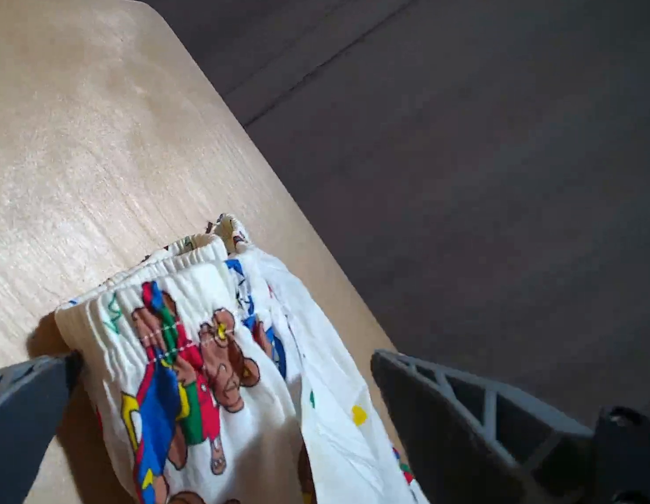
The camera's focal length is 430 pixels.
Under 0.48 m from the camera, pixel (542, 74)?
No

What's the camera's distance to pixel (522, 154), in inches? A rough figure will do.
About 32 in

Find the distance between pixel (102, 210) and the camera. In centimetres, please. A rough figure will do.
About 16 cm

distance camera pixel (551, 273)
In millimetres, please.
About 908 mm

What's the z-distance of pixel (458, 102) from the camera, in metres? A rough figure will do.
About 0.80 m

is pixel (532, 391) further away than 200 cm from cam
No

